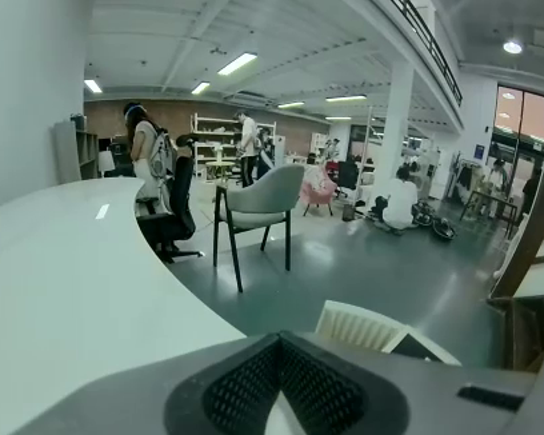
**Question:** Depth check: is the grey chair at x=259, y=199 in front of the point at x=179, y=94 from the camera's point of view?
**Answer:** yep

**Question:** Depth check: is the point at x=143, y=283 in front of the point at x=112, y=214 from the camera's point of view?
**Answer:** yep

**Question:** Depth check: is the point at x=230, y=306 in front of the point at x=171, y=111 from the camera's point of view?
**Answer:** yep

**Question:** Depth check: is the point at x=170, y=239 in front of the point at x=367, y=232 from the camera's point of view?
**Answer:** yep

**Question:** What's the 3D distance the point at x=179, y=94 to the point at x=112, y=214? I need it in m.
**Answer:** 6.12m

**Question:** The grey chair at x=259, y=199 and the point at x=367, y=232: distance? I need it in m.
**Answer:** 1.95m

